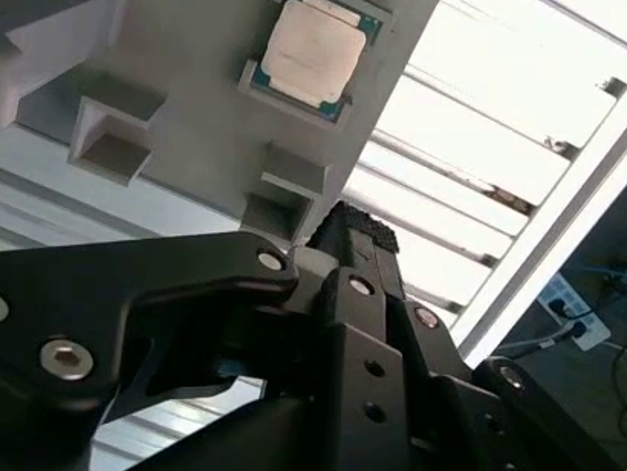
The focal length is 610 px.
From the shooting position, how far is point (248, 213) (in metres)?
0.337

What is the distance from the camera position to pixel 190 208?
365 millimetres

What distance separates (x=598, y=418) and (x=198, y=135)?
4.821 feet

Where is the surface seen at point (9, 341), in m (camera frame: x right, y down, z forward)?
(-0.036, 0.013, 0.071)

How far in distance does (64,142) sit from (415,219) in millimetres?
208

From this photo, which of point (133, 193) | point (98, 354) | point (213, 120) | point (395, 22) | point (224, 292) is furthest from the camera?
point (133, 193)

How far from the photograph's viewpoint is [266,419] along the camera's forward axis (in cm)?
8.6

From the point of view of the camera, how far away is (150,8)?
30.8 centimetres

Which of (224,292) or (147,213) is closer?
(224,292)

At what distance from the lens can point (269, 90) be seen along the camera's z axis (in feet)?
1.025

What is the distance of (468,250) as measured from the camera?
0.373 meters

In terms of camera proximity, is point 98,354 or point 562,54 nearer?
point 98,354

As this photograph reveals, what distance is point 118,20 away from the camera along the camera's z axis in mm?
309

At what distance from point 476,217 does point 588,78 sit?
95mm

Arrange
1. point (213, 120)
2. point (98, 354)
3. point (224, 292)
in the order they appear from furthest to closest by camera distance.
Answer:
point (213, 120)
point (224, 292)
point (98, 354)

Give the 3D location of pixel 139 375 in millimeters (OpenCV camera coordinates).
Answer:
(-29, 23, 100)

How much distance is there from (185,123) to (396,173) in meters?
0.121

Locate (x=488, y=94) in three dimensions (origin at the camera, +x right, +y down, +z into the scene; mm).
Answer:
(93, -75, 326)

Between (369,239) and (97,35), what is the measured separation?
0.197 meters

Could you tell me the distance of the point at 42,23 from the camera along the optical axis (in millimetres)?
223

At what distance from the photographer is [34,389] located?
0.219 ft

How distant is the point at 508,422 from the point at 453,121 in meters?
0.258

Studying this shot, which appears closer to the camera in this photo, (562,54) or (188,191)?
(562,54)
